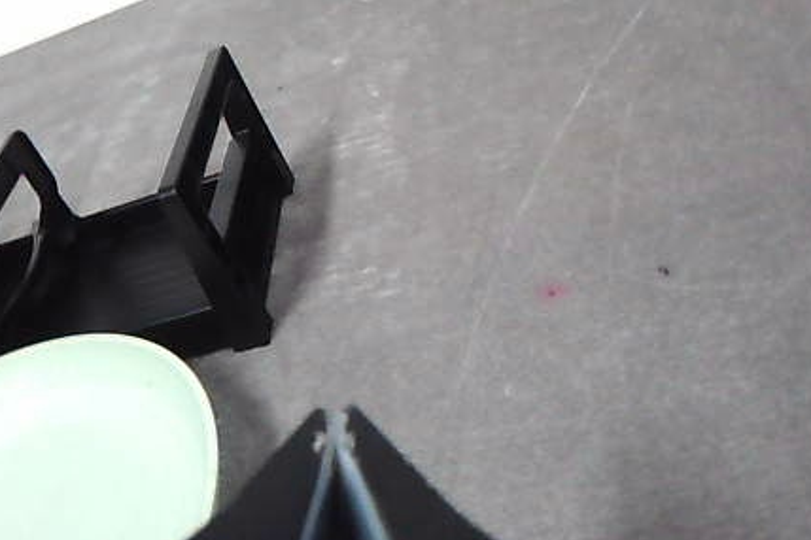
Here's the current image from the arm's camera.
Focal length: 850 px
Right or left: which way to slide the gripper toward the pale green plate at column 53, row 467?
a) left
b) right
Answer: a
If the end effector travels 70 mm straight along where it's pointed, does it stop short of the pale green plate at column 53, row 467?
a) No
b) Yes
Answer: b
